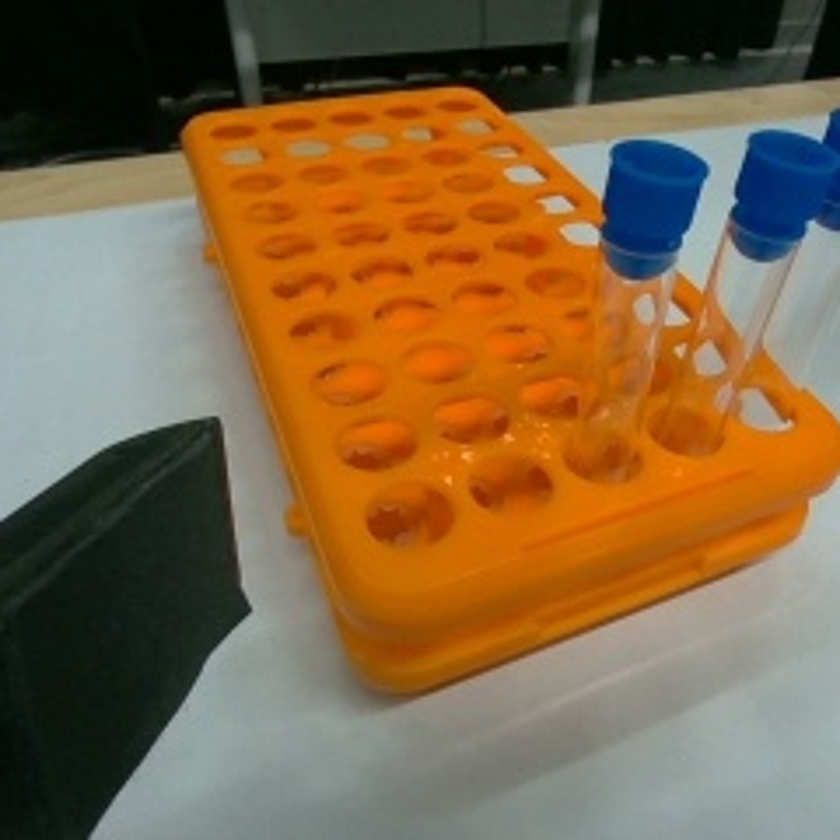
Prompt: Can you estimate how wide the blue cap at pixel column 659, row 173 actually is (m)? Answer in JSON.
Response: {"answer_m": 0.015}

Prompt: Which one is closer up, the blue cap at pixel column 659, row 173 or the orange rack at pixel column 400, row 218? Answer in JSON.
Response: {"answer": "blue cap"}

